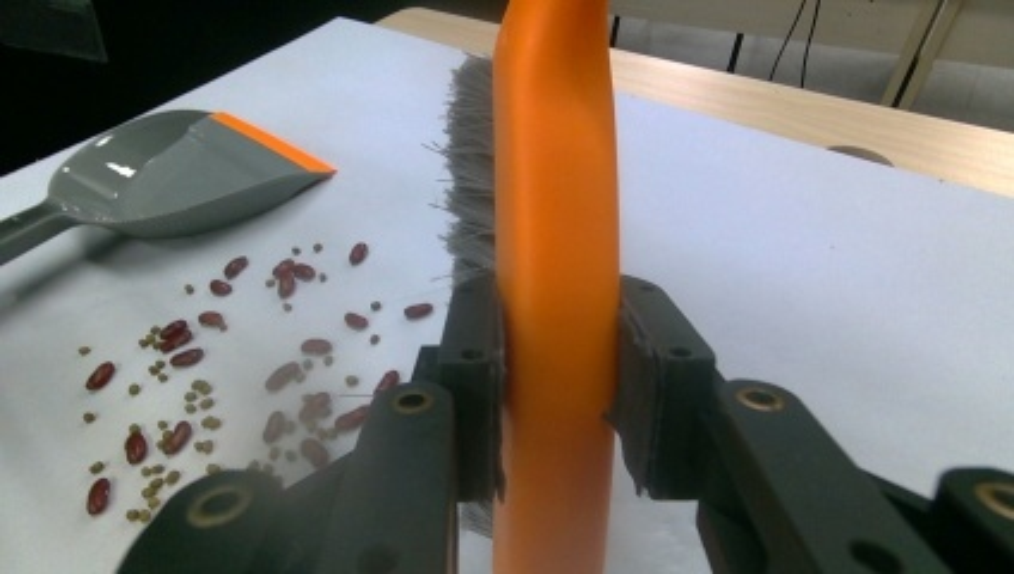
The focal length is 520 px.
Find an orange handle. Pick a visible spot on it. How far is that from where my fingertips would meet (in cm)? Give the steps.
Where the fingertips would meet: pixel (547, 316), depth ≈ 11.2 cm
Orange handle: pixel (558, 218), depth ≈ 8.4 cm
Ahead = object depth - fingertip depth = 8.4 - 11.2 = -2.8 cm
Right of the fingertips ≈ 0.0 cm
Down from the fingertips ≈ -1.7 cm
Total distance = √(ahead² + right² + down²) = √((-2.8)² + 0.0² + (-1.7)²) = 3.3 cm
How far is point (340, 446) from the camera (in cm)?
22.7
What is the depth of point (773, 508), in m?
0.05
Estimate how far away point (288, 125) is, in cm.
43.8
